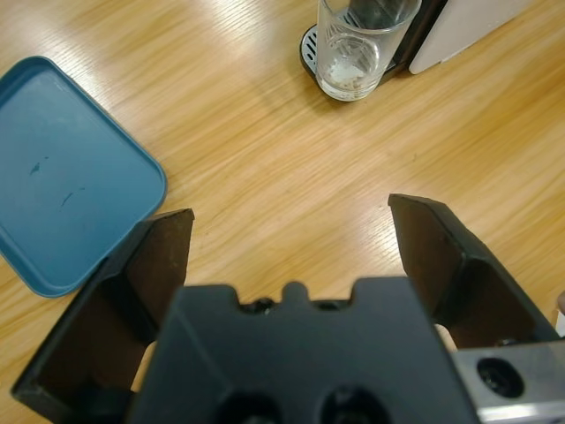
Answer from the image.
Prompt: Please report the distance between the lens and pixel (21,369). I need it in inches.
Response: I'd estimate 9.6 in.

Prompt: Please report the distance between the lens and pixel (321,292). I need it in inches.
Response: I'd estimate 10.0 in.

Prompt: Please report the distance between the lens and pixel (86,18). I need it in inches.
Response: I'd estimate 11.6 in.

Prompt: Please report the distance between the lens and pixel (327,382). I need it in inches.
Response: I'd estimate 1.6 in.

Prompt: Please report the distance between the lens and pixel (540,167). I need it in inches.
Response: I'd estimate 10.7 in.

